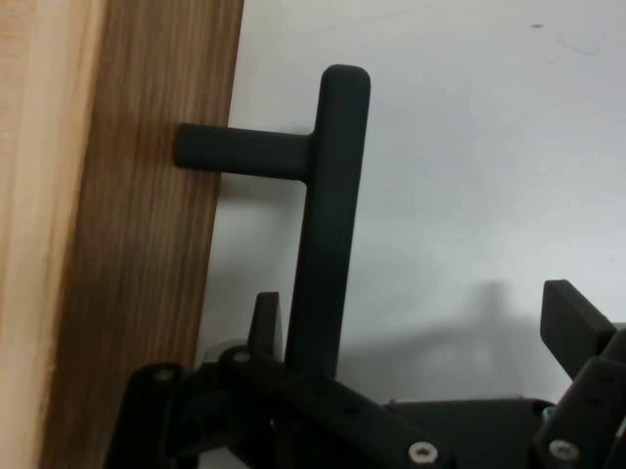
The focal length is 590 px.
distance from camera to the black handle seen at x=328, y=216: 167 mm
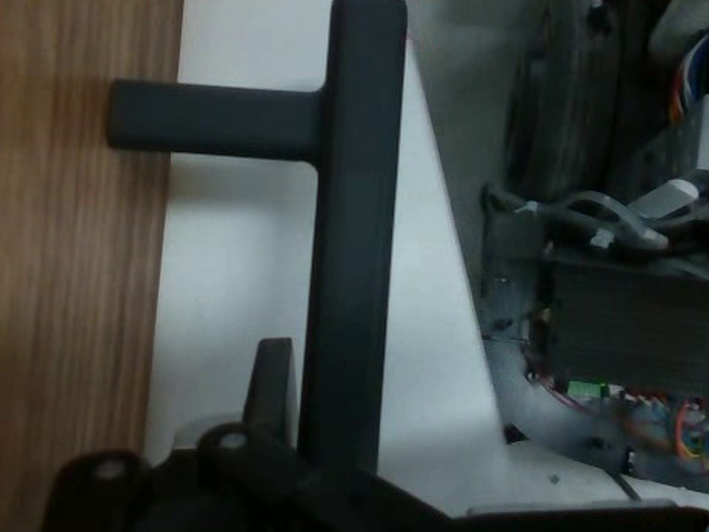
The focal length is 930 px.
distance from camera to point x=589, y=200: 566 mm
